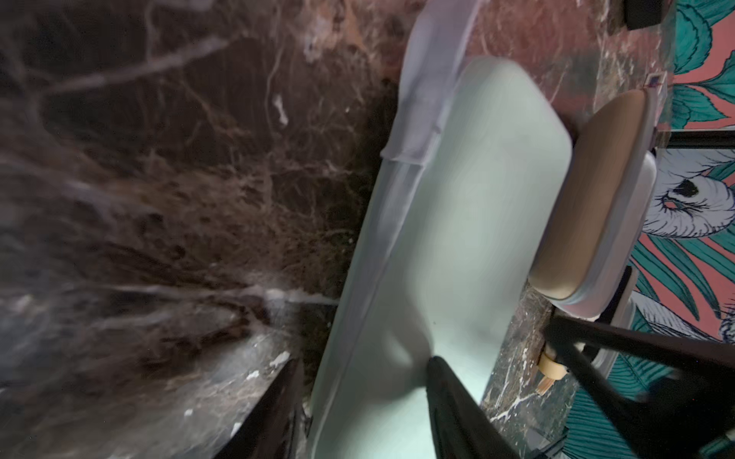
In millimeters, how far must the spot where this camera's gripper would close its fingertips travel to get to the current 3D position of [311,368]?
40

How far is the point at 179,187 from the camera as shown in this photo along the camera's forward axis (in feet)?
0.258

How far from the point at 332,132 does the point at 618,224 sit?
0.226 m

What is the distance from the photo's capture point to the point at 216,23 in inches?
2.98

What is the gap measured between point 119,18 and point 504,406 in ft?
1.377

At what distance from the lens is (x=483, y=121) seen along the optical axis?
0.091m

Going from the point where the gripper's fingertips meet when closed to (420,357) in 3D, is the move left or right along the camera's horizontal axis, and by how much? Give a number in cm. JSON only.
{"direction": "right", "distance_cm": 2.2}

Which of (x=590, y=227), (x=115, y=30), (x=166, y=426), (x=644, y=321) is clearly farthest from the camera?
(x=644, y=321)

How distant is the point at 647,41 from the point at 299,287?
20.92 inches

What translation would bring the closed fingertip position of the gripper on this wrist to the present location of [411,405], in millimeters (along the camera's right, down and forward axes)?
(19, 14, 1)

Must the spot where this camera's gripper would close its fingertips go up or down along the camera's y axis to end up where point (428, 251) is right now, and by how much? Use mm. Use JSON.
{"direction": "up", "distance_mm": 41}

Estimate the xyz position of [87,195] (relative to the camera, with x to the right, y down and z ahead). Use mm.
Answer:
(-72, -7, 67)

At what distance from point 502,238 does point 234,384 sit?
12.2 centimetres

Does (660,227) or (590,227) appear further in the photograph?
(660,227)

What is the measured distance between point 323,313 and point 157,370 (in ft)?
0.201

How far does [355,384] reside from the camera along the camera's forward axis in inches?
3.63

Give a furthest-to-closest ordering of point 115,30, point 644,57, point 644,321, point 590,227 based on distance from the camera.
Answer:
1. point 644,321
2. point 644,57
3. point 590,227
4. point 115,30

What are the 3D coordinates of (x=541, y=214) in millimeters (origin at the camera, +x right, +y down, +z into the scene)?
(85, -4, 121)

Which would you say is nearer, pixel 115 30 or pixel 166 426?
pixel 115 30

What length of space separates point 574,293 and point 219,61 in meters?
0.260

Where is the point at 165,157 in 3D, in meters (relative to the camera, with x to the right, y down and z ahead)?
(-0.057, -0.018, 0.075)

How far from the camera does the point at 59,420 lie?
73 millimetres

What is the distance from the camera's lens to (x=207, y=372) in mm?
95

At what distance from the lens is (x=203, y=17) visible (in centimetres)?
7.4

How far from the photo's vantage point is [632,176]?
0.192 meters

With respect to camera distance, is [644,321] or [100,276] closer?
[100,276]

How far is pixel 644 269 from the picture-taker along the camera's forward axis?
631mm
